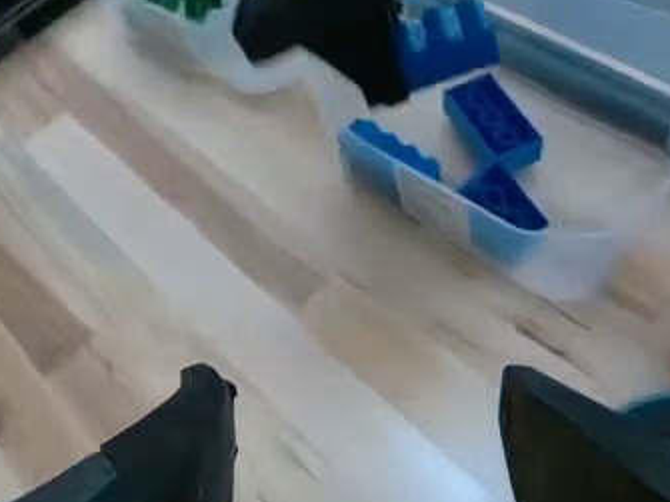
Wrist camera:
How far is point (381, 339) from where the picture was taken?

roughly 362 millimeters

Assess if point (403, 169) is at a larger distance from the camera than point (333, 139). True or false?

false

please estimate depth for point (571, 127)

roughly 417 millimeters

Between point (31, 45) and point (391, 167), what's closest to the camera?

point (391, 167)

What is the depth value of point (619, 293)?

roughly 355 millimeters

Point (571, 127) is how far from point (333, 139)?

roughly 151 millimeters

